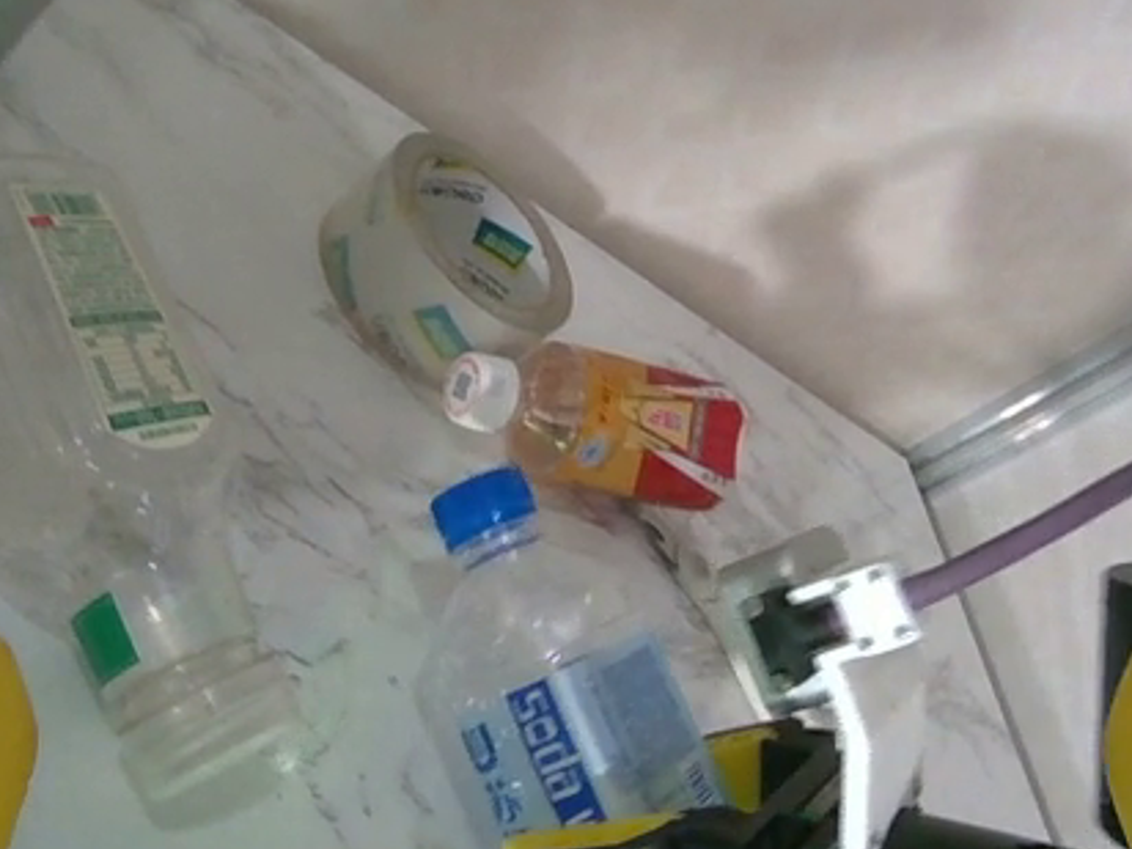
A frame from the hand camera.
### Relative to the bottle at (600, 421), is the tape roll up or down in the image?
Up.

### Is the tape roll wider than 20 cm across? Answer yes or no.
No.

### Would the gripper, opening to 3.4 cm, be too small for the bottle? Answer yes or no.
Yes.

